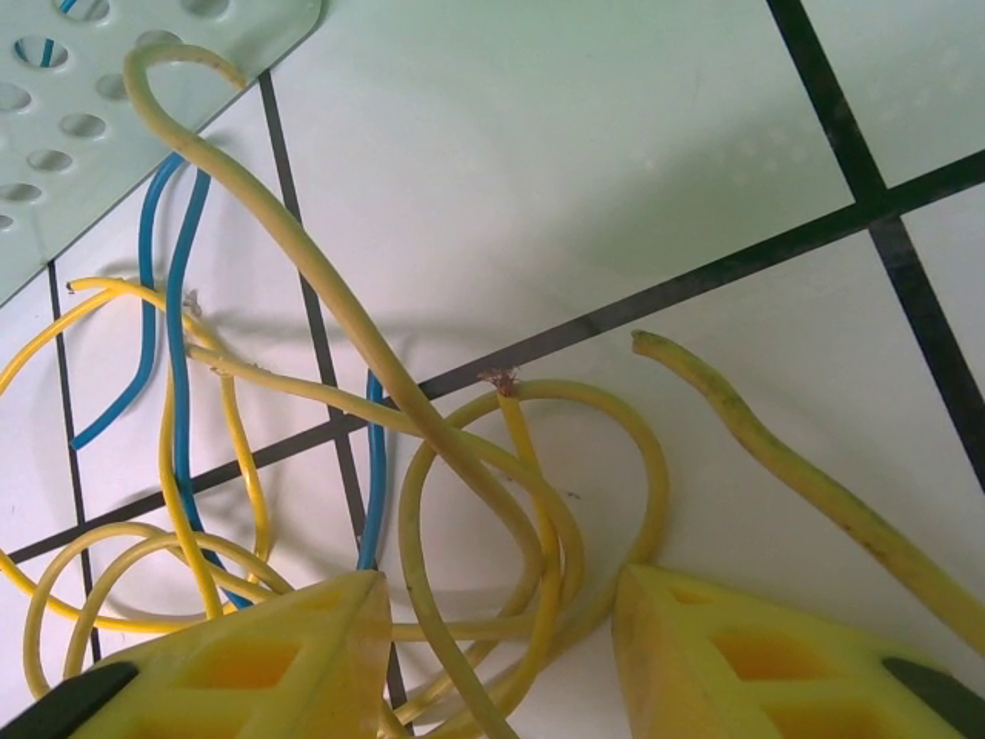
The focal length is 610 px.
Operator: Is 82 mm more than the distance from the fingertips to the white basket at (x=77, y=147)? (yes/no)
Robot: No
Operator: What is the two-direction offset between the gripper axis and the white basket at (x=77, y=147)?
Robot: 99 mm to the left, 57 mm up
